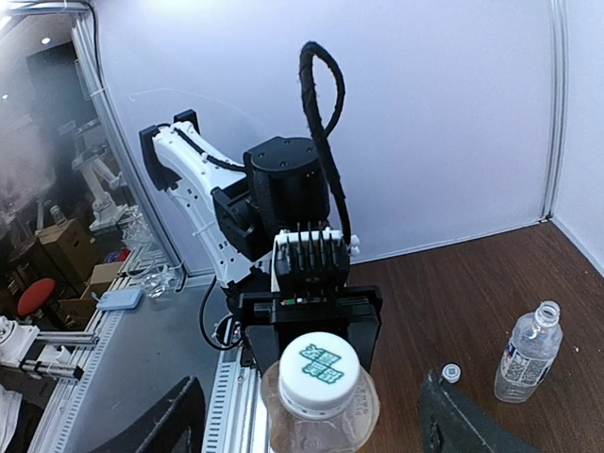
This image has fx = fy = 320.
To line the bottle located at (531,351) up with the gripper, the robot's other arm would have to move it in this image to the left.
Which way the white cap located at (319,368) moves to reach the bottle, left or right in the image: right.
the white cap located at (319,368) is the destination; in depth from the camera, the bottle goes closer
